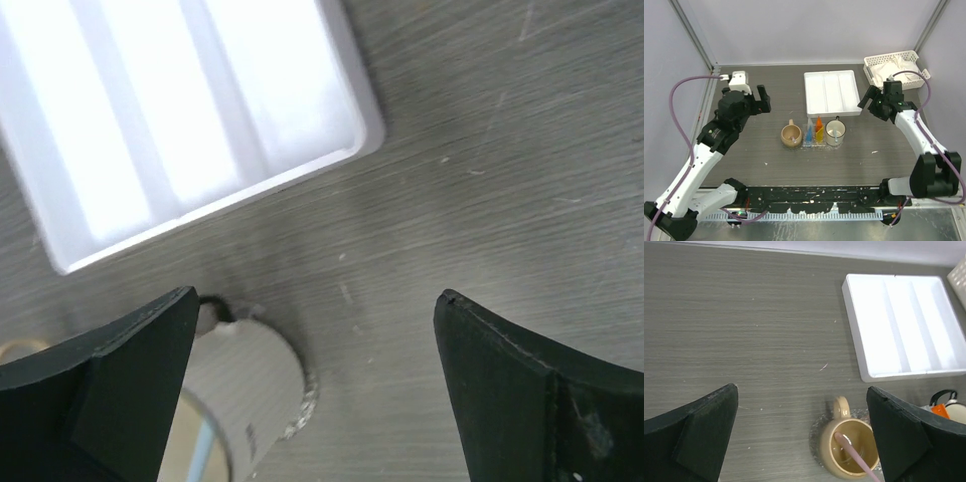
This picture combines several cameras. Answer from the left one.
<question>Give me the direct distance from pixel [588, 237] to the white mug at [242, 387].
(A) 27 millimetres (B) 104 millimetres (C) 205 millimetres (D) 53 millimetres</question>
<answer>C</answer>
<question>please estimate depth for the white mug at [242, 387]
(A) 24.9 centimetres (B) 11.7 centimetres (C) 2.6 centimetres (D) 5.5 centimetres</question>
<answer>A</answer>
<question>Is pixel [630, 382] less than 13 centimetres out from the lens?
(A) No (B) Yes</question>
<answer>B</answer>
